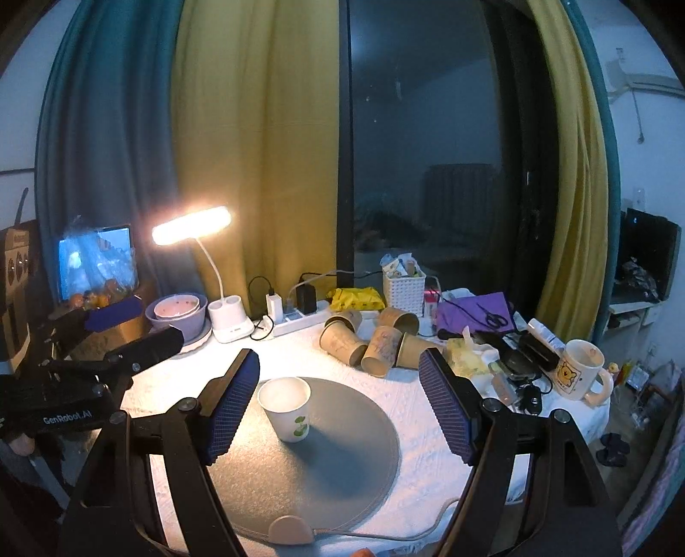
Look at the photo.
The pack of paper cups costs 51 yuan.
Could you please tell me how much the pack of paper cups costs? 51 yuan
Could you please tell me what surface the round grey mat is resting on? A table covered with white cloth
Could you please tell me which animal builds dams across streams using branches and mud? The beaver
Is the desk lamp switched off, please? No, the desk lamp is switched on.
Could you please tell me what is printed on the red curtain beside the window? The curtains are yellow and teal, not red.
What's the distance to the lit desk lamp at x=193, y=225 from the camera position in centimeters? 42.5 centimetres
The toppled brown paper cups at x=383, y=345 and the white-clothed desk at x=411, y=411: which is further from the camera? the toppled brown paper cups
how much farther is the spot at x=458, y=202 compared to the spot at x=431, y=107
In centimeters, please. 18.5 centimetres
